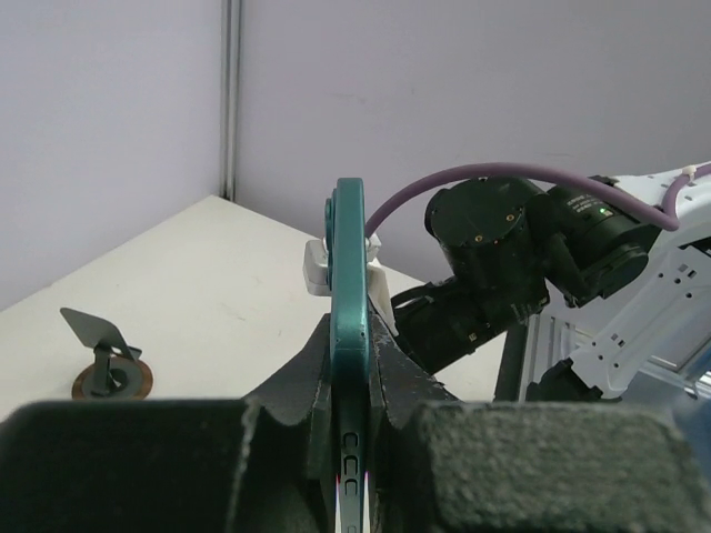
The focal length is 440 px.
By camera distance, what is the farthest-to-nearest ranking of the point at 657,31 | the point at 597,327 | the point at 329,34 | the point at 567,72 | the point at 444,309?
the point at 597,327
the point at 329,34
the point at 567,72
the point at 657,31
the point at 444,309

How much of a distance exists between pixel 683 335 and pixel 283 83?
89.0 cm

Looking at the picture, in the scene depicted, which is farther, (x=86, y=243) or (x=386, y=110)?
(x=386, y=110)

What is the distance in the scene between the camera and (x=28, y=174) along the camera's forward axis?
0.586 m

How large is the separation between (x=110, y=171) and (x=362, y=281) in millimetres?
744

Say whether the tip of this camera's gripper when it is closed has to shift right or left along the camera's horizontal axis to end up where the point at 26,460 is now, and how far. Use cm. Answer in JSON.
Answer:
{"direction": "left", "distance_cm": 2.3}

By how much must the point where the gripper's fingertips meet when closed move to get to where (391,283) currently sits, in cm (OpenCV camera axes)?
(6.8, 0.3, 71.5)

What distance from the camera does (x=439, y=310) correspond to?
31.7 cm

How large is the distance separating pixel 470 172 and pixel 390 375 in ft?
0.701

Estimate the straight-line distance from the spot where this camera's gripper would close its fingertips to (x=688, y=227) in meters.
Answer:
0.323

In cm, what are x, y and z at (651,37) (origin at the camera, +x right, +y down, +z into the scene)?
(40.8, -32.8, 59.9)

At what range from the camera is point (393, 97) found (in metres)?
0.784

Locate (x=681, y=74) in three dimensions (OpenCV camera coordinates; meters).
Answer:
(0.454, -0.279, 0.606)

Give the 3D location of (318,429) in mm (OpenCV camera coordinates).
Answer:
(-6, 22, 62)

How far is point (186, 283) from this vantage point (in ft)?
2.455

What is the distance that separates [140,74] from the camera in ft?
2.267

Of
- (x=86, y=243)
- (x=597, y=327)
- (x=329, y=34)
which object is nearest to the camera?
(x=86, y=243)

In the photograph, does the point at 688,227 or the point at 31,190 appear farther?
the point at 31,190

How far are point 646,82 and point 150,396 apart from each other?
32.30 inches

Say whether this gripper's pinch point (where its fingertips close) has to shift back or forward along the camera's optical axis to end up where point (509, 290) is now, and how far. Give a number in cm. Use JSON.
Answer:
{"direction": "forward", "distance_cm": 14.6}

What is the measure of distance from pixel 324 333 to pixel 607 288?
0.839 feet

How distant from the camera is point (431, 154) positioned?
0.809 m

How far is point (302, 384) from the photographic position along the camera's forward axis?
0.086m

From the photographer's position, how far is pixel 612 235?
0.289 m

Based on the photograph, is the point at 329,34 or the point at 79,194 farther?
the point at 329,34

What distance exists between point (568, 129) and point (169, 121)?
690 mm

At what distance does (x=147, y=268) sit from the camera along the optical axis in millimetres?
759
